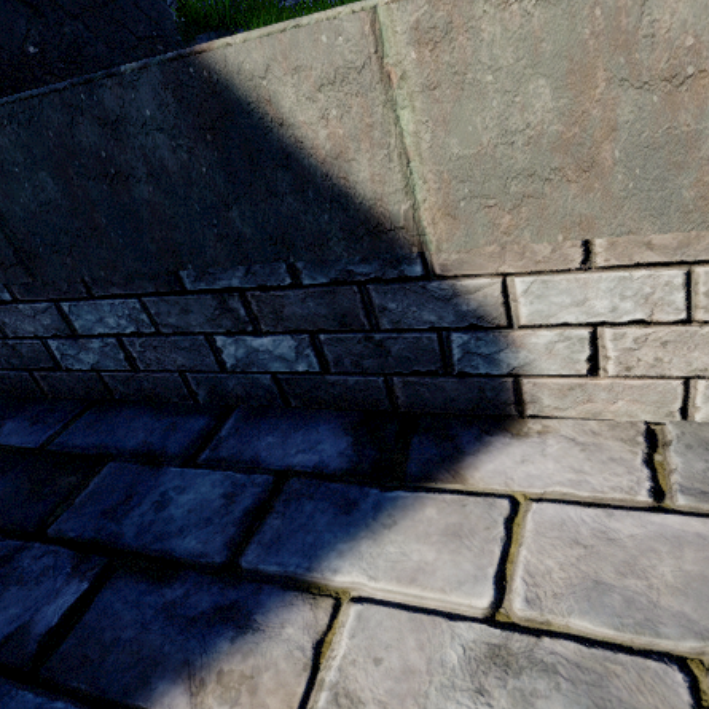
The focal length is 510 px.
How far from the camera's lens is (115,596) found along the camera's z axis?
133cm

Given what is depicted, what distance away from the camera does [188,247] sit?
1.43 meters

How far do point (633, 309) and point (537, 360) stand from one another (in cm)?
26

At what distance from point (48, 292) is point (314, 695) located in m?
1.48

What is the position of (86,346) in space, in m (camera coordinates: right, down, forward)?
(-0.94, -0.04, 1.90)

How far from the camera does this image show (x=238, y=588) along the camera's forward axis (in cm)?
125

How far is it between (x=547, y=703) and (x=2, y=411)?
7.20 feet

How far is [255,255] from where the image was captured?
1364mm

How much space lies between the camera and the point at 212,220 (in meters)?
1.34

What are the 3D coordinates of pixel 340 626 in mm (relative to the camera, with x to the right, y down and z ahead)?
(-21, 521, 1073)

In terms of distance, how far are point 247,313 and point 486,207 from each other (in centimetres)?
78

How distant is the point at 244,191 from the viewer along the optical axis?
1.25 m

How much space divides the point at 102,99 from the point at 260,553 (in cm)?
115

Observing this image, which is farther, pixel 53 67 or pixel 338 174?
pixel 53 67

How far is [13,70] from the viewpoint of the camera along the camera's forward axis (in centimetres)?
187

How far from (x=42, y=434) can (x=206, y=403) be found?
0.64 meters

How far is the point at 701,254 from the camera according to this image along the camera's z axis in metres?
0.96

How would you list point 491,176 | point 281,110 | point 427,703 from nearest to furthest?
point 427,703 < point 491,176 < point 281,110

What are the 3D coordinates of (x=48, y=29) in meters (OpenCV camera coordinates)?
(-1.20, -1.29, 1.97)

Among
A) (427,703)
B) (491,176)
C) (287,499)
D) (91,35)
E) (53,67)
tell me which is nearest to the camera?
(427,703)

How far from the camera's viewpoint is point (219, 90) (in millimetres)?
1108

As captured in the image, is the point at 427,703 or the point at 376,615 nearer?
the point at 427,703

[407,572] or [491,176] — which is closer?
[491,176]
